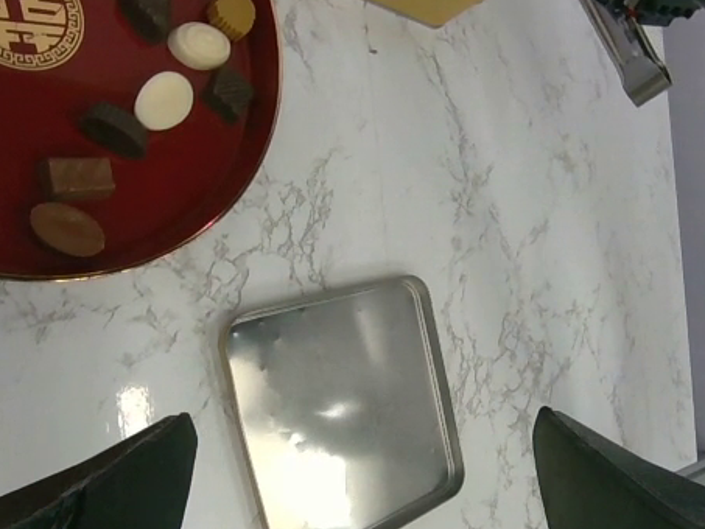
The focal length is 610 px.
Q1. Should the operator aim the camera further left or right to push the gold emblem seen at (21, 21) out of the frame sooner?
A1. right

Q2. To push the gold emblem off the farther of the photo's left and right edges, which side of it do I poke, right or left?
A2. left

